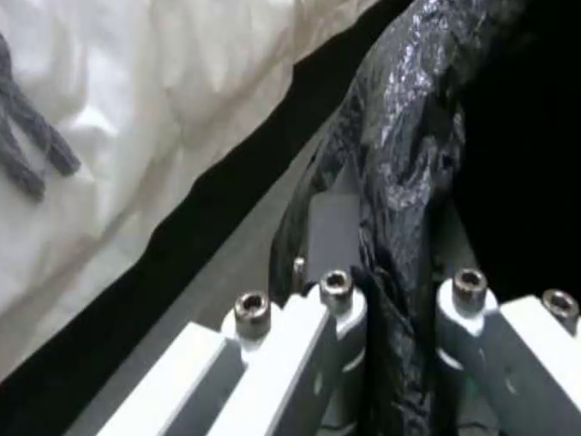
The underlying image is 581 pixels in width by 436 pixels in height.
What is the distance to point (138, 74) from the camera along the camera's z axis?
39.8cm

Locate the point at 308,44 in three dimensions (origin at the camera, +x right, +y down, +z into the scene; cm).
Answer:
(2.9, -21.0, 66.3)

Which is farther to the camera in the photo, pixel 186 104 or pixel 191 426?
pixel 186 104

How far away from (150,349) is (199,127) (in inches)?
7.37

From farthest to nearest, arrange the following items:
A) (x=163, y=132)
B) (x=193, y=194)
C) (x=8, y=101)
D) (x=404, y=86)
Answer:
(x=193, y=194) > (x=163, y=132) > (x=8, y=101) > (x=404, y=86)

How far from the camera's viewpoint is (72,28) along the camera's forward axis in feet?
1.17

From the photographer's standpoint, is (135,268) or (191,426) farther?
(135,268)

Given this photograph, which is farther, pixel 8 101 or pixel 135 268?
pixel 135 268

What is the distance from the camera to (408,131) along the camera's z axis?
0.10 metres

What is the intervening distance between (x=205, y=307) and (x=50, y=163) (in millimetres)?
229

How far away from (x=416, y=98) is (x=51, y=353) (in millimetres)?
373

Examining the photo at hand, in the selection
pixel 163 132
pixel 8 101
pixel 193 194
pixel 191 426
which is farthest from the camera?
pixel 193 194

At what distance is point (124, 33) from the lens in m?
0.39

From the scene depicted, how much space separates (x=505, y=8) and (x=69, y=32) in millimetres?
348

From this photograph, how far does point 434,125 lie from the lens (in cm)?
10.2

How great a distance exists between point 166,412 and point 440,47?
0.302 feet

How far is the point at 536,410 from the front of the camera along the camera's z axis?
0.07 meters

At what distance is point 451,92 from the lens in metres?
0.10

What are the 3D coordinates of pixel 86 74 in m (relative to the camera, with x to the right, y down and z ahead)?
(-0.172, -0.092, 0.367)

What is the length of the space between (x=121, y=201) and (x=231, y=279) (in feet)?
0.65

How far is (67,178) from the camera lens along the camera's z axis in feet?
1.15

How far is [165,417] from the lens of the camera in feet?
0.23

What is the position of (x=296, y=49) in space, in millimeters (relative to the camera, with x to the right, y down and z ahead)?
(9, -193, 625)
